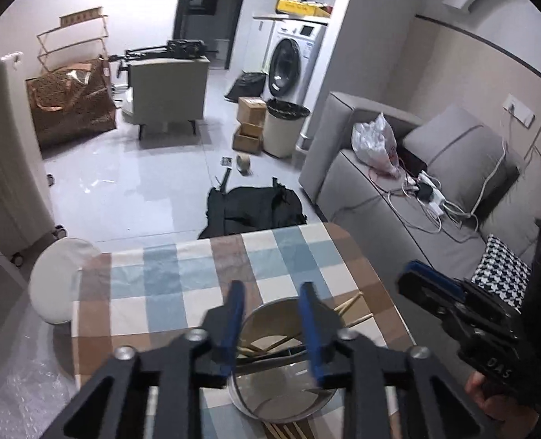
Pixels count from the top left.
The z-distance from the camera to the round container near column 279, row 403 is 19.0 cm.
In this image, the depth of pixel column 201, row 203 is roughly 101.3 cm.
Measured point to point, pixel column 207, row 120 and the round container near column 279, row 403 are 172.7 cm apart.
